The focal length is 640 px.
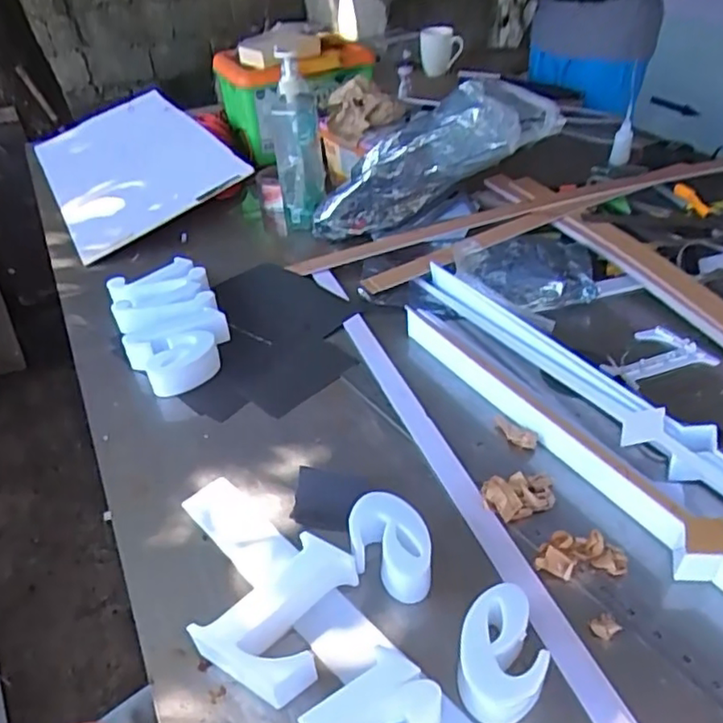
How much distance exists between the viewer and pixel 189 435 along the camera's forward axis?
0.752 m

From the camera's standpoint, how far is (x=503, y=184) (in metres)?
1.145

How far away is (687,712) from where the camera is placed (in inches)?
18.82

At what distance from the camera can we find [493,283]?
0.910 m

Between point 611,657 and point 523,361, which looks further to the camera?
point 523,361

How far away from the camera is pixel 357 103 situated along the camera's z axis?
109.4 centimetres

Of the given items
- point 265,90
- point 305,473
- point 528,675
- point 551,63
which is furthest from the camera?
point 551,63

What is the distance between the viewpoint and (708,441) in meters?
0.629

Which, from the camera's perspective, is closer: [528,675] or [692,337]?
[528,675]

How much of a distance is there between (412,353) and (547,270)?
9.22 inches

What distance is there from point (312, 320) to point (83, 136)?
1.092m

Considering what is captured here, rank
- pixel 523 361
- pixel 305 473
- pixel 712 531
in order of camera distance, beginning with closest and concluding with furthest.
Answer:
pixel 712 531, pixel 305 473, pixel 523 361

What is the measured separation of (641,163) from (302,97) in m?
0.626

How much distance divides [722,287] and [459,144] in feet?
1.387

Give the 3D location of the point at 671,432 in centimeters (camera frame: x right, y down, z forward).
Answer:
(31.0, 7.1, 63.9)

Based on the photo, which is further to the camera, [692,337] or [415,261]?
[415,261]

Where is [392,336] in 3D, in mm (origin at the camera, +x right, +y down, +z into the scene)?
(42, -33, 857)

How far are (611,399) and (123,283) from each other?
0.703 m

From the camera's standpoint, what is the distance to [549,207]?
3.305ft

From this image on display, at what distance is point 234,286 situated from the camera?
99.4cm

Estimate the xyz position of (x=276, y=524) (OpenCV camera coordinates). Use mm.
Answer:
(-84, 161, 633)

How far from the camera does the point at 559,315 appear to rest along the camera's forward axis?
86.7cm

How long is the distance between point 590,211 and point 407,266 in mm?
307
